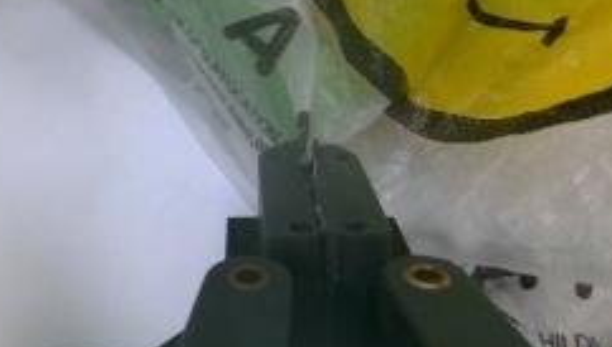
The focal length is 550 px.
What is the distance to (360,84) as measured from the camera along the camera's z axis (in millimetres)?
124

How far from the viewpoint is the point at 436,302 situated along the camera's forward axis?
2.65 inches

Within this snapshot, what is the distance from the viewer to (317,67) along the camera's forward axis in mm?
123

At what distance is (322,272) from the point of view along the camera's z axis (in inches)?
3.21

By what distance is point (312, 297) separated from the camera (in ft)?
0.27

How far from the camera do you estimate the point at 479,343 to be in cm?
6.2
